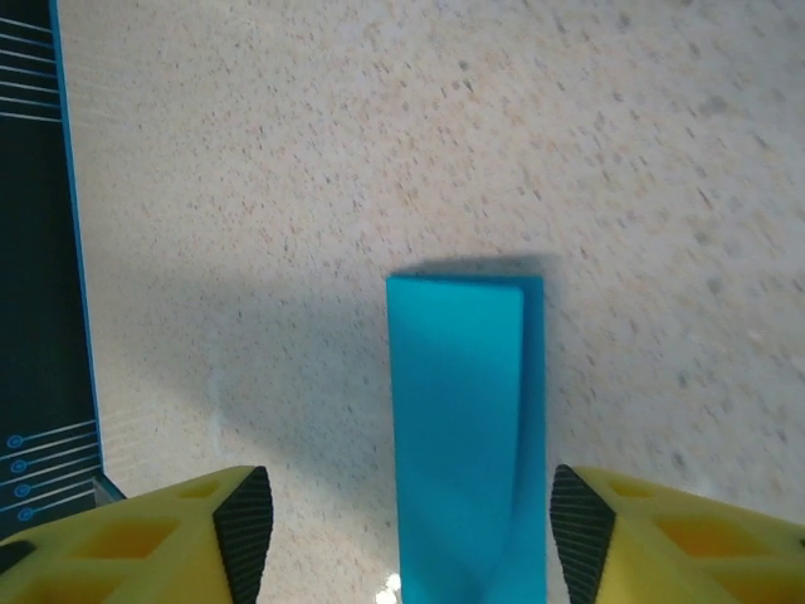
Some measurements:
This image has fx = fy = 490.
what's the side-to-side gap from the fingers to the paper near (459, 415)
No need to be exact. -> Right by 1in.
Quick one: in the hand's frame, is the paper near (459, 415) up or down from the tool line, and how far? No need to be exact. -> Down by 3in.
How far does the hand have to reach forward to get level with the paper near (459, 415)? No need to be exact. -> 5in.
